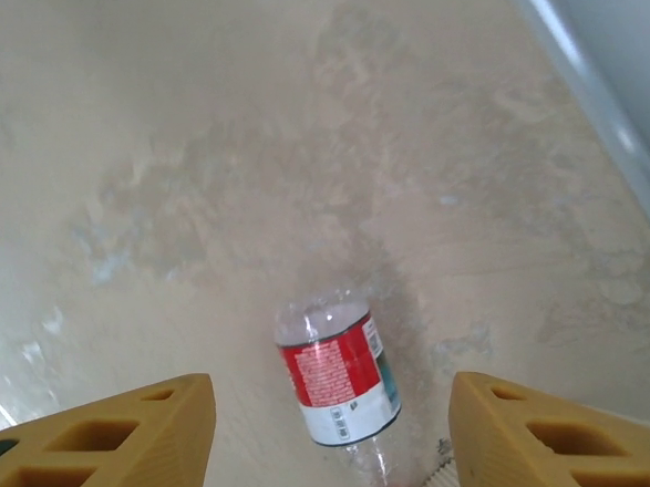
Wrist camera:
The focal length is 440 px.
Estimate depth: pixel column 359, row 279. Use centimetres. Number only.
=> 32.7
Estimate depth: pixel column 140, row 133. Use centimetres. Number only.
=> 30.8
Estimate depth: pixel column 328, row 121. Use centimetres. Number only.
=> 33.4
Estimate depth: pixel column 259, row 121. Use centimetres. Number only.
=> 32.4
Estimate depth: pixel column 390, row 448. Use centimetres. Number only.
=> 31.9
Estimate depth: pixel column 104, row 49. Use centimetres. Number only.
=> 30.8
